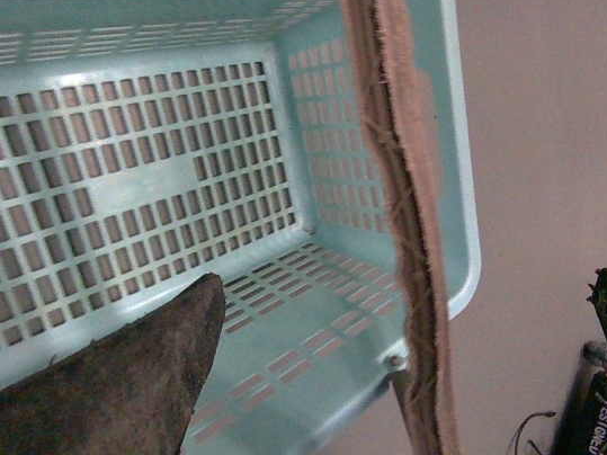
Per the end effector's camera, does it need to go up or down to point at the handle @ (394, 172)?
Needs to go up.
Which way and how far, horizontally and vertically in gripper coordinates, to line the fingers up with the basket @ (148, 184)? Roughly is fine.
Move 18 cm left and 11 cm down.
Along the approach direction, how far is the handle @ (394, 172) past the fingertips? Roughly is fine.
Still 3 cm.
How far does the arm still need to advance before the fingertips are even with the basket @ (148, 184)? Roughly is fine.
It's 25 cm.
